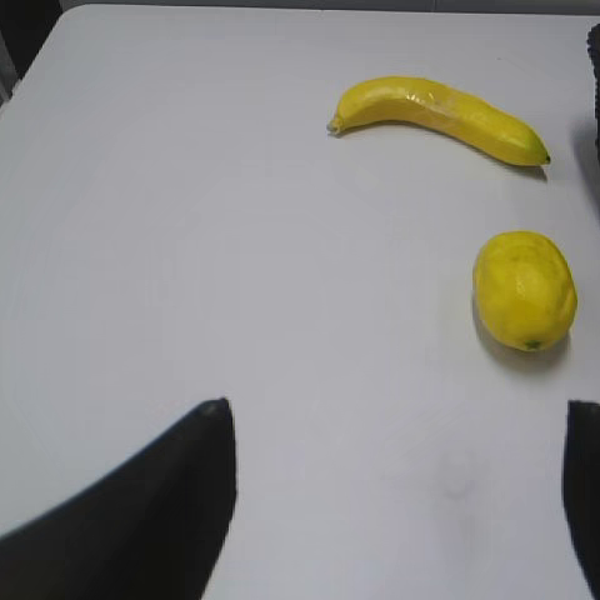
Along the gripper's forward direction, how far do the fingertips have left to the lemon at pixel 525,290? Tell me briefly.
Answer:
21.2 centimeters.
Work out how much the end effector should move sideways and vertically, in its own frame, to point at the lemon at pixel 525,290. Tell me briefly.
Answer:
Go 7.3 centimeters right and 5.4 centimeters down.
